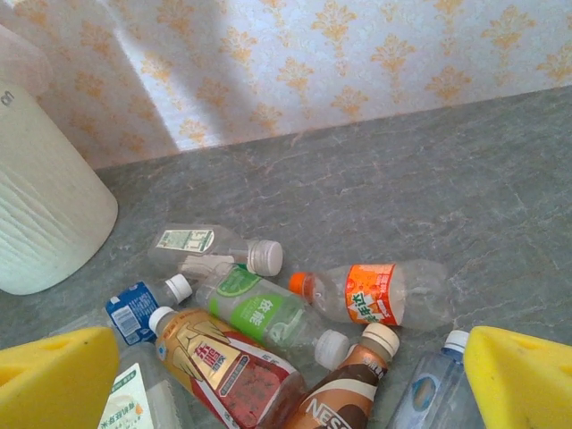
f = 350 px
Prompt: Tell me, which is farther from the gripper's fingertips: the red-and-gold bottle at (x=218, y=362) or the brown bottle at (x=332, y=407)?
Response: red-and-gold bottle

Prompt: which way does the green-label bottle at (x=256, y=314) need to move to get to the orange-label bottle at (x=371, y=295)? left or right?
Response: right

Prompt: If someone slid the brown bottle at (x=332, y=407) over to the orange-label bottle at (x=371, y=295), would it travel up or down in the frame?
Response: up

